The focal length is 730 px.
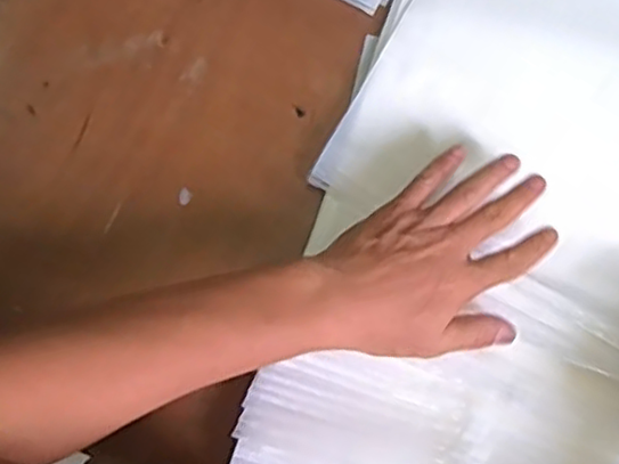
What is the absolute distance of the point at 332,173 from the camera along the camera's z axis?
528 millimetres

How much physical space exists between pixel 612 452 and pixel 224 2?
42.1cm

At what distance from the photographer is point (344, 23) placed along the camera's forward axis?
553mm

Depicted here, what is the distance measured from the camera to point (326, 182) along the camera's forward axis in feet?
1.732

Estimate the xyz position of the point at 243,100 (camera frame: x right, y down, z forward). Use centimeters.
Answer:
(-5.0, -10.2, 55.4)

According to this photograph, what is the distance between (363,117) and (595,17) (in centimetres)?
20.5

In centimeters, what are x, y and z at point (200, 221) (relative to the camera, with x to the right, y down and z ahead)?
(-7.8, -1.0, 53.7)

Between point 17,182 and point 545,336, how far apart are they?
0.391 metres

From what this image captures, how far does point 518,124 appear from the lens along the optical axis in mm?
540

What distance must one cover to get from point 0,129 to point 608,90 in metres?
0.463

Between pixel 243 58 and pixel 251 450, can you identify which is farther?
pixel 243 58

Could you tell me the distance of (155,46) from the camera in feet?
1.854

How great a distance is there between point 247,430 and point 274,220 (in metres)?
0.138

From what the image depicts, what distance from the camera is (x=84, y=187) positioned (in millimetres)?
552

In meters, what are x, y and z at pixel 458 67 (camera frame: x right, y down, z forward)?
(0.115, -0.126, 0.543)

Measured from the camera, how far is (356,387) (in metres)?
0.504

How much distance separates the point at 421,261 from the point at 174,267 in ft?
0.586

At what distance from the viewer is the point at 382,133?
21.08 inches

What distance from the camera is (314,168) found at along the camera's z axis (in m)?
0.526
